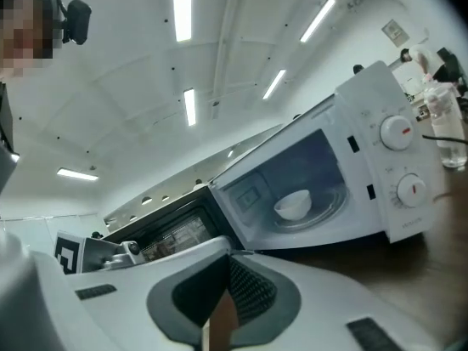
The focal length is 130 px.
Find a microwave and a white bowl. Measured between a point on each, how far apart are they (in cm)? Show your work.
Microwave: at (342, 155), depth ~ 15.0 cm
White bowl: at (296, 206), depth ~ 27.0 cm
Offset across the image ~ 9.2 cm
Depth offset = 27.0 - 15.0 = 12.0 cm
Total distance = sqrt(offset across the image**2 + depth offset**2) = sqrt(9.2**2 + 12.0**2) = 15.1 cm
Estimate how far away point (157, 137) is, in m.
3.553
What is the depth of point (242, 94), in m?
3.660
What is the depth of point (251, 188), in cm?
49.2
